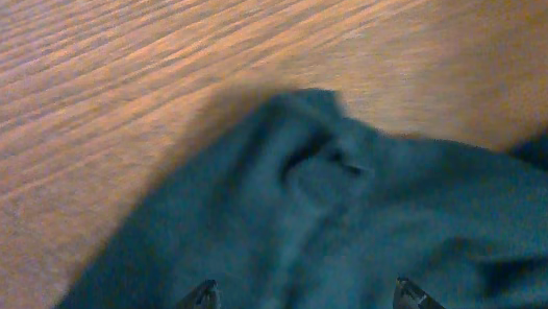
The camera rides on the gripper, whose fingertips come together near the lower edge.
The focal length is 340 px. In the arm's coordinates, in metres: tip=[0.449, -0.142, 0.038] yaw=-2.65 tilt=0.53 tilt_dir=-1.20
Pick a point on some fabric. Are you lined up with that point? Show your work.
Fabric: pixel (316, 208)
Going straight down, the gripper lands at: (299, 266)
Offset right in the image ≈ 0.006 m
Offset up in the image ≈ 0.024 m
Image right, in the arm's axes = (cos(yaw), sin(yaw)) = (cos(-2.65), sin(-2.65)) = (-0.882, -0.472)
Image up, in the arm's axes = (-sin(yaw), cos(yaw)) = (0.472, -0.882)
Move = offset right × image right + offset up × image up = 0.006 × (-0.882, -0.472) + 0.024 × (0.472, -0.882) = (0.006, -0.024) m
New position = tip + move = (0.449, -0.142) + (0.006, -0.024) = (0.455, -0.166) m
Distance to move = √(0.006² + (-0.024)²) = 0.025 m
Lined up (within 0.02 m)? 0.025 ≥ 0.02, so no
